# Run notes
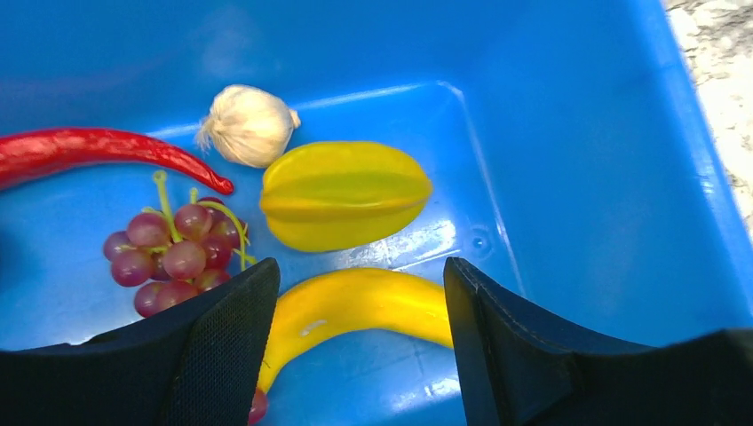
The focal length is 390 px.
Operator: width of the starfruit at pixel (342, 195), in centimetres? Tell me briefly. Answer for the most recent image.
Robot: Looks like 5.9 cm.
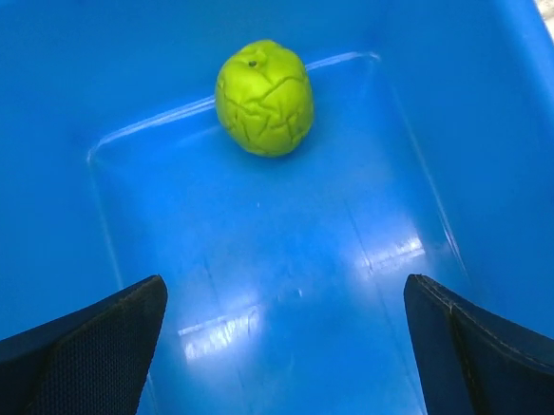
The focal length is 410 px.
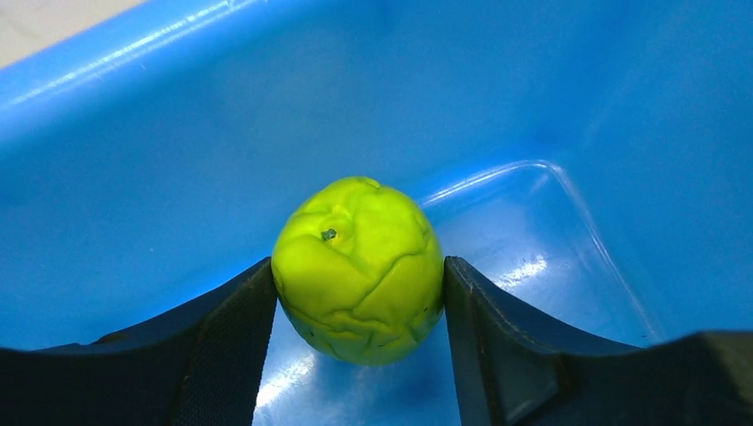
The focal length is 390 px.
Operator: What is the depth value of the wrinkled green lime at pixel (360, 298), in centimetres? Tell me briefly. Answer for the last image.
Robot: I'd estimate 11.5 cm.
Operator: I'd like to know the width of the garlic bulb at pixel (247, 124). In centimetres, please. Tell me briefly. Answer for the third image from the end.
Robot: Somewhere near 4.6 cm.
